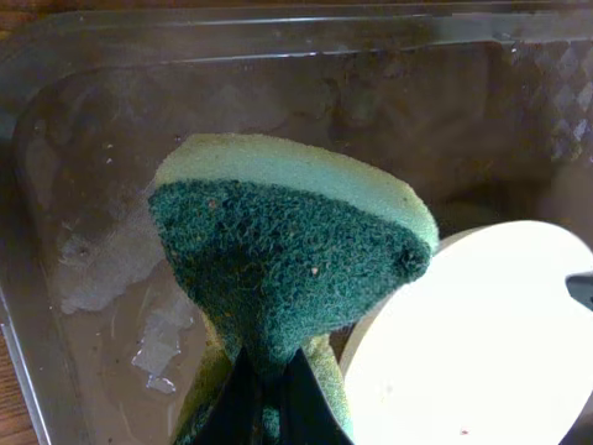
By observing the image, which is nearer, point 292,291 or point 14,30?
point 292,291

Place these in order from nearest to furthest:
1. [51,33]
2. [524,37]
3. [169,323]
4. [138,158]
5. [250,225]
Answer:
[250,225] → [51,33] → [138,158] → [169,323] → [524,37]

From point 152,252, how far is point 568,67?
0.233 meters

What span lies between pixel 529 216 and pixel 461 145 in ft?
0.230

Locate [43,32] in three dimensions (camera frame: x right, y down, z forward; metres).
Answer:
(-0.081, -0.060, 0.123)

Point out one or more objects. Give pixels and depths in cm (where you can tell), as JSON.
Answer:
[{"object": "plate", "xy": [484, 334]}, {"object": "tray", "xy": [78, 199], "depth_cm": 14.6}, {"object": "sponge", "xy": [287, 252], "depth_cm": 7.6}]

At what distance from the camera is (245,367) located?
80 millimetres

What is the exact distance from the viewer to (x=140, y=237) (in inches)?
6.21

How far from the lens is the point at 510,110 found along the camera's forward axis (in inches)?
8.38

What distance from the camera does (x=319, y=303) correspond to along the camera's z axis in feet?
0.263

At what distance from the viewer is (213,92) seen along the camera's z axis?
0.155 meters

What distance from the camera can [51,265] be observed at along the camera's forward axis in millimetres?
147

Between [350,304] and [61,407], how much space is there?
143 mm

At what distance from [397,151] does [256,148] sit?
0.129m

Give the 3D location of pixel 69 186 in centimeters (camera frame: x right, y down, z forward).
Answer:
(-8.4, -1.3, 14.3)

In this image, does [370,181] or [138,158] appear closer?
[370,181]

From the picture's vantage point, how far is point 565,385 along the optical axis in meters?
0.276

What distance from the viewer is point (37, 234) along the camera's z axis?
5.61 inches
